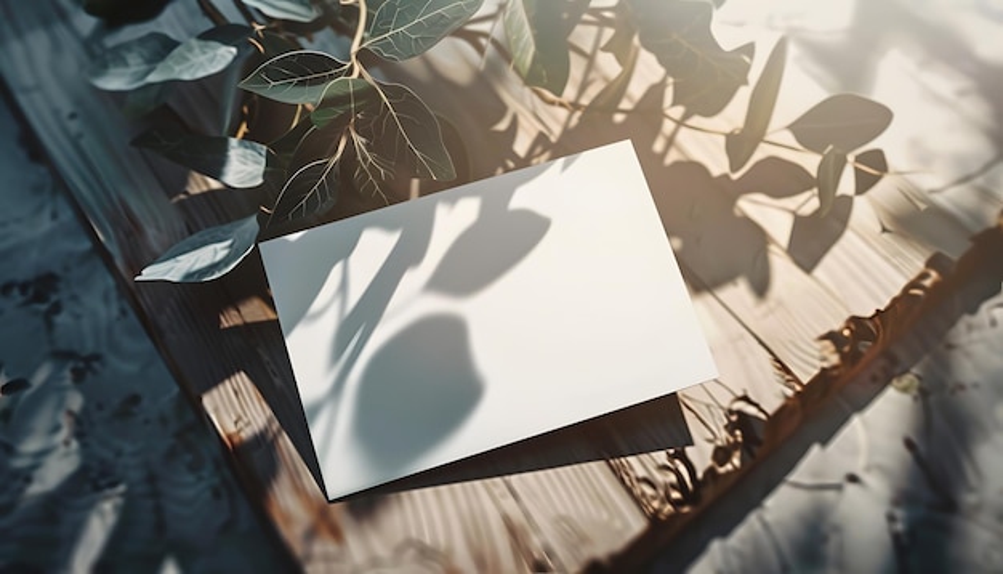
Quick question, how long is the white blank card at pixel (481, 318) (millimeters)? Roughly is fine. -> About 175 millimetres
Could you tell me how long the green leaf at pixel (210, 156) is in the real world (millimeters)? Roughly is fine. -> About 59 millimetres
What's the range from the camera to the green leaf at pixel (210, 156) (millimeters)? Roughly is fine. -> About 563 millimetres
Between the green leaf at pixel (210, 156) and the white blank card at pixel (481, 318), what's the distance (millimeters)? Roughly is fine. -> About 143 millimetres
